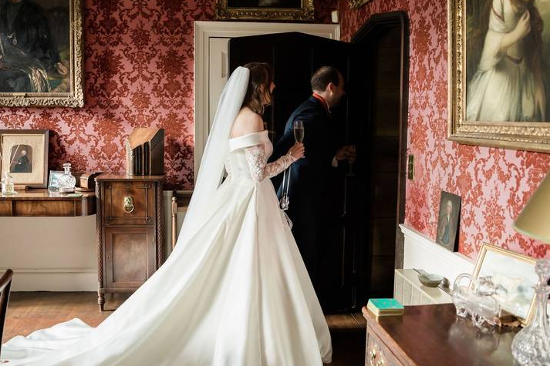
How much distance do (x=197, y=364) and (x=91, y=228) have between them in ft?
8.69

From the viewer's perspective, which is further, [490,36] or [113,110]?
[113,110]

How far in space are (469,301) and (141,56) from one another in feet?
13.3

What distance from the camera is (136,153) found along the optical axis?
479cm

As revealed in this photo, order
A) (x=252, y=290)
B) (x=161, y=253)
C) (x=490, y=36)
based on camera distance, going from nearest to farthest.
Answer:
(x=490, y=36), (x=252, y=290), (x=161, y=253)

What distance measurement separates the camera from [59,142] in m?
5.09

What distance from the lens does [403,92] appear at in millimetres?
3572

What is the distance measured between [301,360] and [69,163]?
3.21 m

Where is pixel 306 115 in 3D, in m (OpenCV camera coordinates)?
(0.26, -0.55, 4.22)

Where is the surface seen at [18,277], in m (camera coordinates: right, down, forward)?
(-2.64, 0.97, 5.19)

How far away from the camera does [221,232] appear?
3.30 meters

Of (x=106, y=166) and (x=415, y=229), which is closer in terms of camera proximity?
(x=415, y=229)

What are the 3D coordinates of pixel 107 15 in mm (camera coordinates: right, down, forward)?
(-1675, -1683, 5017)

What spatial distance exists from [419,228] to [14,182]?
3860mm

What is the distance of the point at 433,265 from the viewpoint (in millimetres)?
3154

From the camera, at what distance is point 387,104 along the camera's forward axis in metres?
4.69

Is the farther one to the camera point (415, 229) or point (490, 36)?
point (415, 229)

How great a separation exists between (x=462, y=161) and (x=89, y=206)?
3291mm

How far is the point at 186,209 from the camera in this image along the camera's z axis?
16.2 feet

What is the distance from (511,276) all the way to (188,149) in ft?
11.9

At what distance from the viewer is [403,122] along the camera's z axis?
3.61m

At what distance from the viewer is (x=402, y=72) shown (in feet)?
11.7

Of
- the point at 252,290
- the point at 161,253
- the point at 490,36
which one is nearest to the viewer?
the point at 490,36
